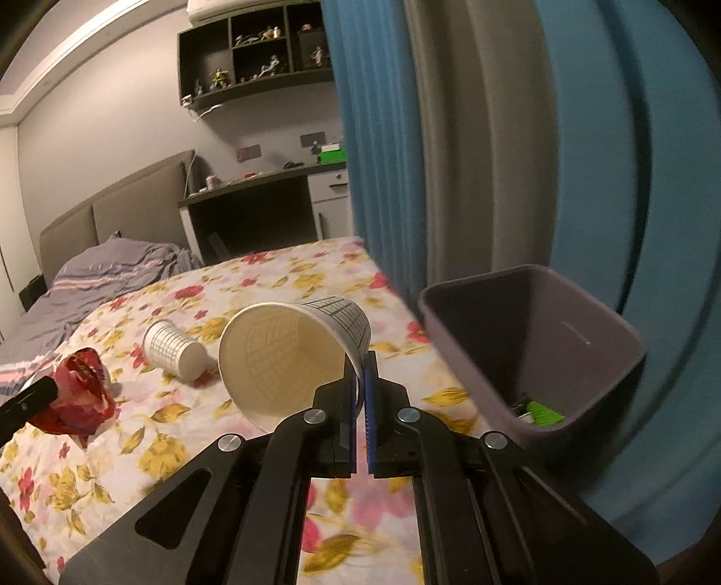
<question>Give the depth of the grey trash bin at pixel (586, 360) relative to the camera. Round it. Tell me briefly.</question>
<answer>Close to 29 cm.</answer>
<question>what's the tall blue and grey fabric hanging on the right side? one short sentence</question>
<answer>It's a curtain.</answer>
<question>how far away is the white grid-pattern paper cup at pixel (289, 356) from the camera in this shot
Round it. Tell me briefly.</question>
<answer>The depth is 16 cm.</answer>
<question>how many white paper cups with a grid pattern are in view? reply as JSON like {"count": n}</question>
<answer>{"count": 2}</answer>
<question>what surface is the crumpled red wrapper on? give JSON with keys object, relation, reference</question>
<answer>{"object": "crumpled red wrapper", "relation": "on", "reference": "floral cloth"}</answer>
